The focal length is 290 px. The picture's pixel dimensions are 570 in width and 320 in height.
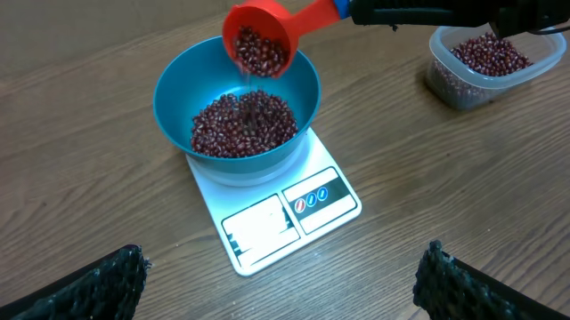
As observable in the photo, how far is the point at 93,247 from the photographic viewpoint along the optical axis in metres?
0.315

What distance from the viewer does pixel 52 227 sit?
1.074ft

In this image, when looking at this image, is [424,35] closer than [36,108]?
No

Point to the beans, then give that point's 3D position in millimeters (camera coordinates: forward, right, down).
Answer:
(240, 124), at (326, -51, -40)

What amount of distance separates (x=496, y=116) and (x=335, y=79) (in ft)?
0.755

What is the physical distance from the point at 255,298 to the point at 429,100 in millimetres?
352

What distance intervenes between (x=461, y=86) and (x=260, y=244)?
1.023 feet

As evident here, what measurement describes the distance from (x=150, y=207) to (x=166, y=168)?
0.053m

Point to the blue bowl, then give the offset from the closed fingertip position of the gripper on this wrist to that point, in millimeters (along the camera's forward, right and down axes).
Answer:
(178,90), offset (226, -119, -112)

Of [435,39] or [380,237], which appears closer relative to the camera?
[380,237]

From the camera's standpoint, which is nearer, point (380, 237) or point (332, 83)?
point (380, 237)

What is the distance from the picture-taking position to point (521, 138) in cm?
38.1

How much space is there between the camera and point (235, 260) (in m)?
0.292

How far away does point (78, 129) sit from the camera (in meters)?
0.397

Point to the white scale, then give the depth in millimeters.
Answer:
(293, 209), 315 millimeters

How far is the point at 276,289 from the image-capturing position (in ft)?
0.960

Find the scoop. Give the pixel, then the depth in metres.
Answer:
(258, 40), 0.246 metres

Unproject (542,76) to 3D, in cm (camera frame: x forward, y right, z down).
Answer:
(43.6, 39.1, -12.9)

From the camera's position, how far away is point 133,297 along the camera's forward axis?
0.090 m

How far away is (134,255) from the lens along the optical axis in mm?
91

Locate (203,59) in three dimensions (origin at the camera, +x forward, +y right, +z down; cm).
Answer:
(33.5, -9.6, -11.8)

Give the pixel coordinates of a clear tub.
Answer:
[443,79]
